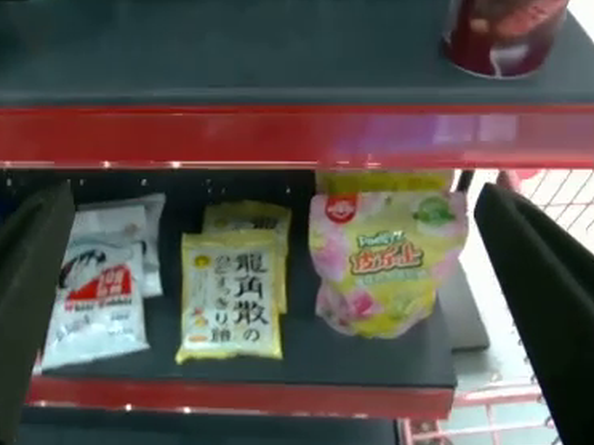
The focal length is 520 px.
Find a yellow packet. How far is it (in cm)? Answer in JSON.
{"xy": [234, 298], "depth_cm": 69.6}
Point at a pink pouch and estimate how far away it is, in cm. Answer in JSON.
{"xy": [378, 256], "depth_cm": 59.3}
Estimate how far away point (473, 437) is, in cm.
112.2
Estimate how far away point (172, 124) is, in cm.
33.0
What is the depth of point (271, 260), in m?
0.72
